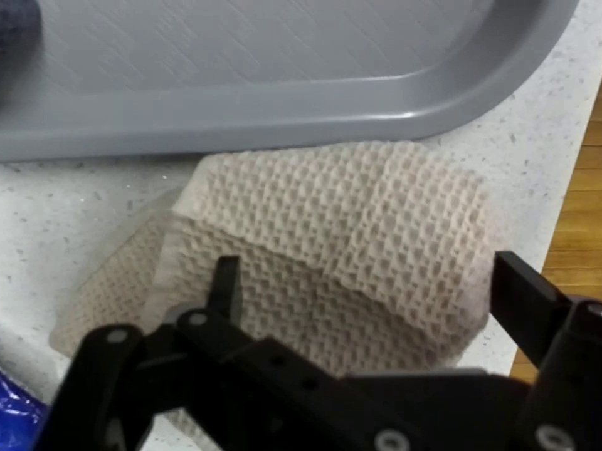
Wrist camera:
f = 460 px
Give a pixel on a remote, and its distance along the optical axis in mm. I can't answer that: there isn't a remote in the photo.
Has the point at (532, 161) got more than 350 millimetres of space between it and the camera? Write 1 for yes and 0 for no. 0
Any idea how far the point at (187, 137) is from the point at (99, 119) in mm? 33 millimetres.
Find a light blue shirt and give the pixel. No light blue shirt in view, so I can't say.
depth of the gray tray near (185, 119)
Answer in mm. 164 millimetres.
